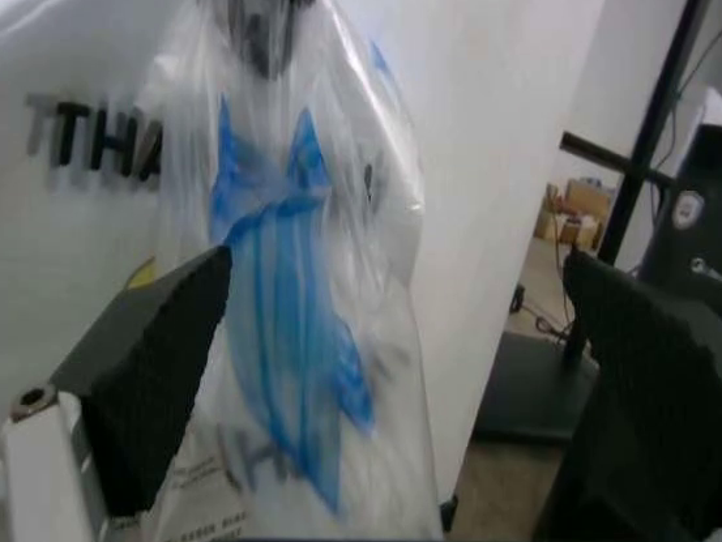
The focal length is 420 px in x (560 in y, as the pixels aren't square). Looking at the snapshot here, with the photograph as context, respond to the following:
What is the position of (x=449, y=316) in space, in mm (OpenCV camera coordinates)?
(125, 47, 592)

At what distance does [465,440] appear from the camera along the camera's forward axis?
28.73 inches

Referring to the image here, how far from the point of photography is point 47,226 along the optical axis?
0.251 metres

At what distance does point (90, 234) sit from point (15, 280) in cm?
4.3

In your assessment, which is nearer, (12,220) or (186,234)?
(12,220)

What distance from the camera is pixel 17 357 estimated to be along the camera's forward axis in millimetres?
260

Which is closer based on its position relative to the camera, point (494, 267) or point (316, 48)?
point (316, 48)

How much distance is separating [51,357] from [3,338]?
1.06 inches

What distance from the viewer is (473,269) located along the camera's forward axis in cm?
59.2

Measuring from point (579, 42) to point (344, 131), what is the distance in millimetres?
424

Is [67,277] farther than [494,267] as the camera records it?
No

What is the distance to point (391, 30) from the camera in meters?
0.392

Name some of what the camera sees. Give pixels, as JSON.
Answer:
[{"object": "garbage bag", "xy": [285, 338]}]

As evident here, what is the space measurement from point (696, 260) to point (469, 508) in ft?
1.644

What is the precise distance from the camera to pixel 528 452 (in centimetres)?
102.3

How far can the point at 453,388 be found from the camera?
65.8cm

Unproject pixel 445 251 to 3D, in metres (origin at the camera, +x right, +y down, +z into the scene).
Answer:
(0.110, -0.019, 0.542)

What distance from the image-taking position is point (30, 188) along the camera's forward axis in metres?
0.238
